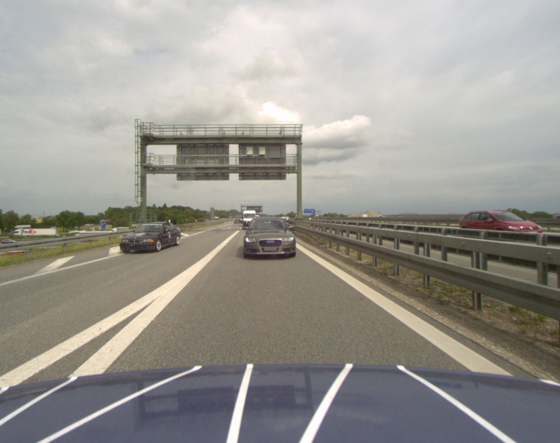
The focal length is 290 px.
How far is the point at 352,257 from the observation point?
11.4 metres

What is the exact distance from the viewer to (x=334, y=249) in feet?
45.2

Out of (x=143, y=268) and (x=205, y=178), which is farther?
(x=205, y=178)

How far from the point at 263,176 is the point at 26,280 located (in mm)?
23301

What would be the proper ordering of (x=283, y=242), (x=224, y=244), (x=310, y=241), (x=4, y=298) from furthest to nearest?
(x=310, y=241), (x=224, y=244), (x=283, y=242), (x=4, y=298)

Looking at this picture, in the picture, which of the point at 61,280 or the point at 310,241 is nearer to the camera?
the point at 61,280

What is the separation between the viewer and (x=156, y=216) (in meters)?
29.1

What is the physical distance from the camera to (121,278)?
25.8ft

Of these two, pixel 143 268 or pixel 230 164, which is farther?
pixel 230 164

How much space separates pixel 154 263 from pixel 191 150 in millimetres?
20866

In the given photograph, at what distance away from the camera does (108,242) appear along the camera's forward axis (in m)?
19.9

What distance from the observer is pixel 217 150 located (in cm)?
2901

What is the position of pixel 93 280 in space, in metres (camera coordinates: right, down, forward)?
(-5.16, 1.62, 7.63)

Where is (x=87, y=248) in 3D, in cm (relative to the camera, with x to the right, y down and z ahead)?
(-1089, 149, 1547)

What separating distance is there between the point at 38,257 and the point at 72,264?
3650 millimetres

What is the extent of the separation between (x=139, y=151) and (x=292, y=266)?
2379 centimetres

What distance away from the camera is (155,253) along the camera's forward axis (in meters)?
12.7

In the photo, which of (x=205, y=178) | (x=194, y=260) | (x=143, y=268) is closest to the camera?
(x=143, y=268)

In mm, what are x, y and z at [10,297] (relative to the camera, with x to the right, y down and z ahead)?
(-6092, 1701, 6040)

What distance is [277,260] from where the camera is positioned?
10.4m

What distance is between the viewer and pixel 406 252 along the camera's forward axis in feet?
41.4

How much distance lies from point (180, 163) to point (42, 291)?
924 inches

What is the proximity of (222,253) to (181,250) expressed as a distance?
276 centimetres
